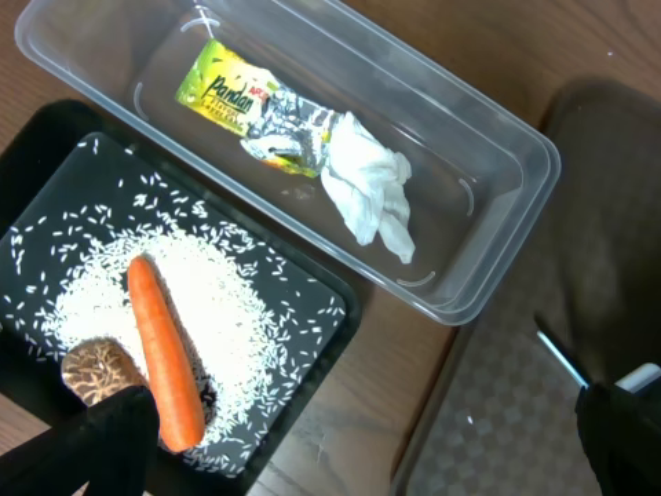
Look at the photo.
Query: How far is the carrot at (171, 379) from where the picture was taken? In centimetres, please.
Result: 31.2 cm.
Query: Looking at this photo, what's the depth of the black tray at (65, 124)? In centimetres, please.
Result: 34.6 cm.
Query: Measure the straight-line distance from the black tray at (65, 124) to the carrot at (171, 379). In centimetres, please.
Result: 21.6 cm.
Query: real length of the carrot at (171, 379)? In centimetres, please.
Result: 14.1 cm.
